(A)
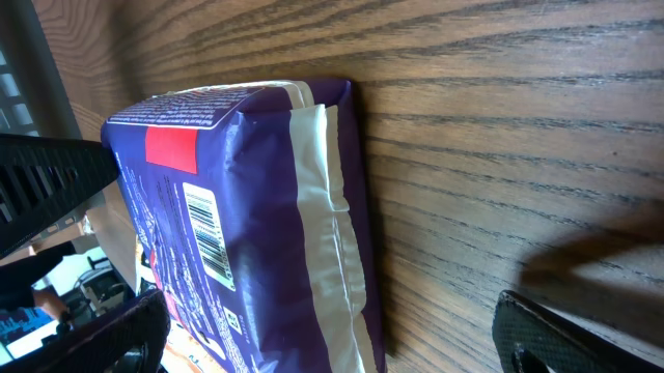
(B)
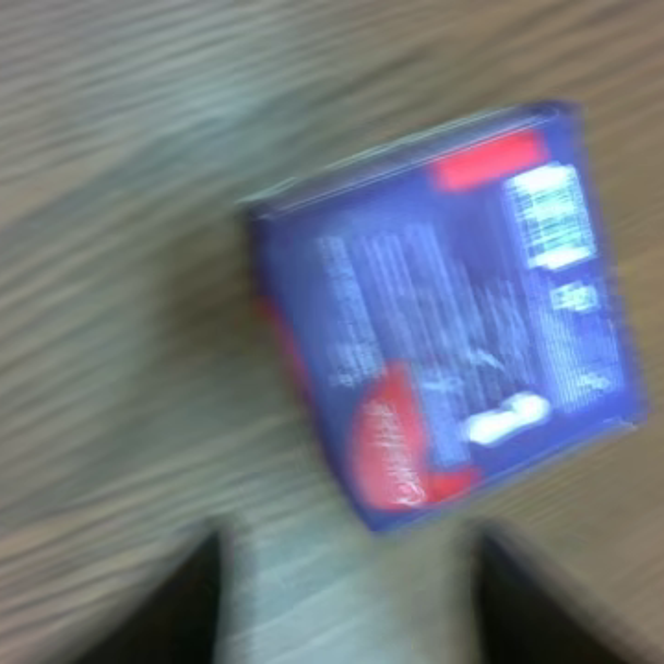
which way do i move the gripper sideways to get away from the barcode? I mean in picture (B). left
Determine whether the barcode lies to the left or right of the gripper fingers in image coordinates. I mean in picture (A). left
